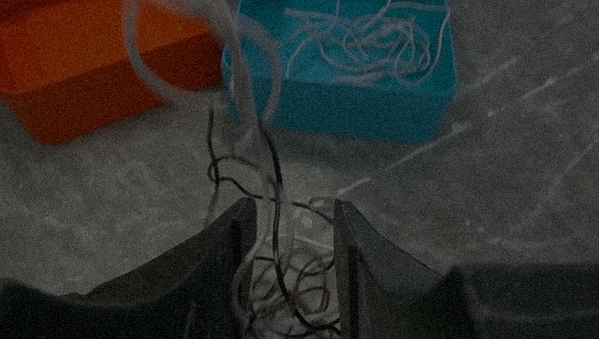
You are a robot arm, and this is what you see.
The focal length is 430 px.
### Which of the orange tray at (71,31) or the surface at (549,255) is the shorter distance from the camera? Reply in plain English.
The surface at (549,255), by the look of it.

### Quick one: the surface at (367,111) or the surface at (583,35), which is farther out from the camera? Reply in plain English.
Probably the surface at (583,35).

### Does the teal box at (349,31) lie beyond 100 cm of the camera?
No.

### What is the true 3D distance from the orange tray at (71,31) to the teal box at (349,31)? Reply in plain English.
Somewhere around 27.1 cm.

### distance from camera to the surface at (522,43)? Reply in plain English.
It's about 43.7 cm away.

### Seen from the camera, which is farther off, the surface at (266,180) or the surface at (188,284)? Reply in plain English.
the surface at (266,180)

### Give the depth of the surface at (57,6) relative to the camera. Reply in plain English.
Roughly 43.5 cm from the viewpoint.

